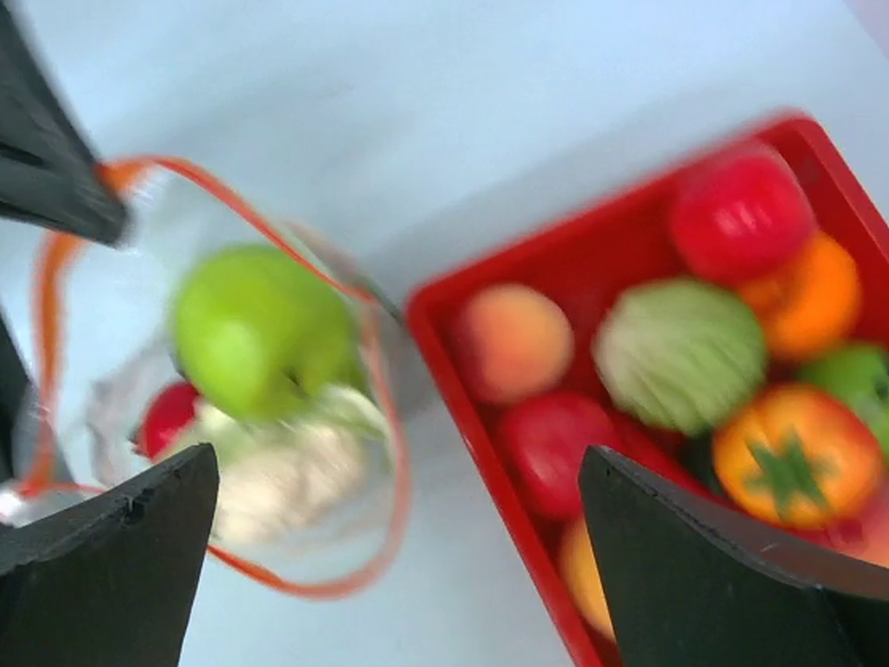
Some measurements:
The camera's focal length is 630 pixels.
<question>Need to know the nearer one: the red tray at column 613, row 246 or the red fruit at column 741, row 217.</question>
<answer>Looks like the red fruit.</answer>
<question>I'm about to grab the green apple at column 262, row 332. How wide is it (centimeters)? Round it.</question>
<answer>Something like 7 cm.</answer>
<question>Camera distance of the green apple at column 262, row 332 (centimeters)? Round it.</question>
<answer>Roughly 26 cm from the viewpoint.</answer>
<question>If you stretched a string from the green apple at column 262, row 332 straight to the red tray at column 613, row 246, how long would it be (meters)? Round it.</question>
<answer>They're about 0.28 m apart.</answer>
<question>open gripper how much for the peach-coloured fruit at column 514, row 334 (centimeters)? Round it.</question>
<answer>Roughly 7 cm.</answer>
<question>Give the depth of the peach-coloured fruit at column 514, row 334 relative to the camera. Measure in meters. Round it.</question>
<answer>I'd say 0.38 m.</answer>
